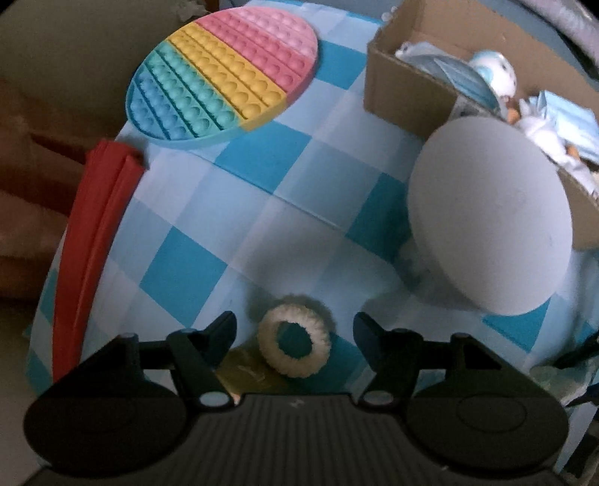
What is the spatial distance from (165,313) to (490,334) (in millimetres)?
229

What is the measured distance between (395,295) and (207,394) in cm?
13.3

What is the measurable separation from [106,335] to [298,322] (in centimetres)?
16.5

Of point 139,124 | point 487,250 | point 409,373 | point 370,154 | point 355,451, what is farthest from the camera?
point 139,124

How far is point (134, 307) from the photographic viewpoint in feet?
0.611

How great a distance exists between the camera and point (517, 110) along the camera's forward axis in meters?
0.150

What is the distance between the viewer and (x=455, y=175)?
0.337 ft

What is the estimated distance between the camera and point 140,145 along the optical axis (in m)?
0.211

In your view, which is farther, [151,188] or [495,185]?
[151,188]

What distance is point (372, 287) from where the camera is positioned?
0.547ft

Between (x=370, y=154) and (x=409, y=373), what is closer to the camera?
(x=409, y=373)

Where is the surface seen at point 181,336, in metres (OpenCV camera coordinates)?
(-0.042, 0.032, 0.091)

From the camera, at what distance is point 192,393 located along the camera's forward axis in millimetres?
61

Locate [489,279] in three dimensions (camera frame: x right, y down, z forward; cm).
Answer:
(7.9, 1.2, 9.5)

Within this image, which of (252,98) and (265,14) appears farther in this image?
(265,14)

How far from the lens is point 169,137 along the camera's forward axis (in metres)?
0.198

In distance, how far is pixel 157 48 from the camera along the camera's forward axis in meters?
0.222

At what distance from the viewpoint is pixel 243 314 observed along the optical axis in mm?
174

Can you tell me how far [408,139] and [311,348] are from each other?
159 mm

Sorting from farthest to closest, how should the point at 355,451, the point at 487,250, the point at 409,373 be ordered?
1. the point at 487,250
2. the point at 409,373
3. the point at 355,451

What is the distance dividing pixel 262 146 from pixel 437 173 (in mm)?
131

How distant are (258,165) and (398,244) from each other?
111mm

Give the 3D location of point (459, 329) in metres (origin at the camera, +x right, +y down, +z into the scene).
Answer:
(0.106, 0.052, 0.154)
